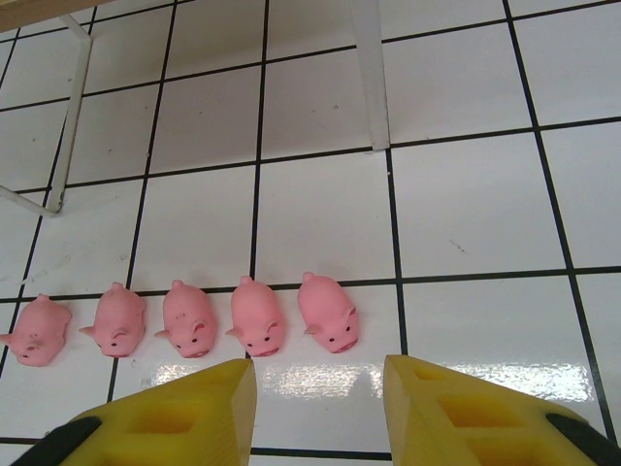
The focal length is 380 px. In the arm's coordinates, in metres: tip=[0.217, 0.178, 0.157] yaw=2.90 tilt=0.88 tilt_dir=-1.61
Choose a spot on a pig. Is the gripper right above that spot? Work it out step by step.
Pig: pixel (259, 325)
Going straight down, the gripper lands at: (376, 386)
Gap right in the image ≈ -0.064 m
Gap up in the image ≈ 0.035 m
Image right, in the arm's axes = (cos(yaw), sin(yaw)) = (cos(2.90), sin(2.90)) = (-0.971, 0.239)
Image up, in the arm's axes = (-sin(yaw), cos(yaw)) = (-0.239, -0.971)
Move = gap right × image right + gap up × image up = -0.064 × (-0.971, 0.239) + 0.035 × (-0.239, -0.971) = (0.054, -0.049) m
Target = tip + move = (0.217, 0.178) + (0.054, -0.049) = (0.271, 0.129) m
Distance to move = √(0.054² + (-0.049)²) = 0.073 m
Lined up (within 0.02 m)? 0.073 ≥ 0.02, so no
